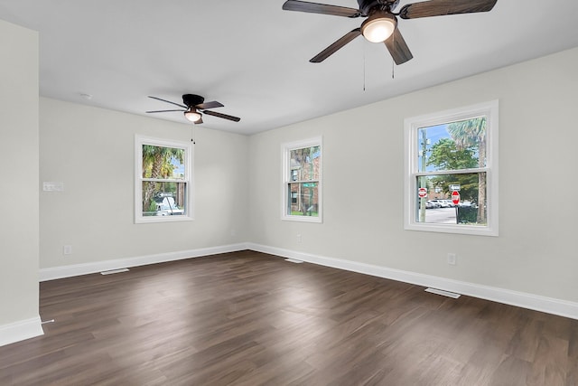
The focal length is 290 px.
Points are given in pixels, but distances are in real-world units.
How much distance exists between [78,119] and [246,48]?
10.9 ft

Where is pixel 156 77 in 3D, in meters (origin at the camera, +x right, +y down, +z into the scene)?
(-1.60, -1.40, 3.49)

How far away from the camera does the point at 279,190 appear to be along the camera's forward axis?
6.09 metres

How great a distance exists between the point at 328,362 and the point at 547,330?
82.2 inches

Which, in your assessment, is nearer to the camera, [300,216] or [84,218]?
[84,218]

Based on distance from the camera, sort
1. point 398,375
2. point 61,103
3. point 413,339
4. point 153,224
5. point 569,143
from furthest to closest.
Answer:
point 153,224, point 61,103, point 569,143, point 413,339, point 398,375

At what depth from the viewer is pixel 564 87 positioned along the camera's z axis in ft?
9.63

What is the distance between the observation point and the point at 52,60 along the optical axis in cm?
309

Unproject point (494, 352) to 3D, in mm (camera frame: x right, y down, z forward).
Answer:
(1594, 1233, 2238)

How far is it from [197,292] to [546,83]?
460 centimetres

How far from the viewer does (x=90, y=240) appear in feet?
15.1

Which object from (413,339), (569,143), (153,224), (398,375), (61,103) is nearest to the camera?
(398,375)

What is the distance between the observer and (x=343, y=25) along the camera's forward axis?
2488 mm

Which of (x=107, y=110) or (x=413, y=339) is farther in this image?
(x=107, y=110)

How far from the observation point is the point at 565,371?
2004 mm

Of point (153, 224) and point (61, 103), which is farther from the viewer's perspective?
point (153, 224)

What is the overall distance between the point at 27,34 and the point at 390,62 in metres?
3.44

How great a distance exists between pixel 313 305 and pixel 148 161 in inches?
158

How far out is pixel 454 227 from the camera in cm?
368

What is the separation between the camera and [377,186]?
4.41 m

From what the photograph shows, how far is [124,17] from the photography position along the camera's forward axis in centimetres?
236

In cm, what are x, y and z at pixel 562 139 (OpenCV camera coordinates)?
(279, -54, 294)

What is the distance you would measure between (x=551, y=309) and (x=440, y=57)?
9.30ft
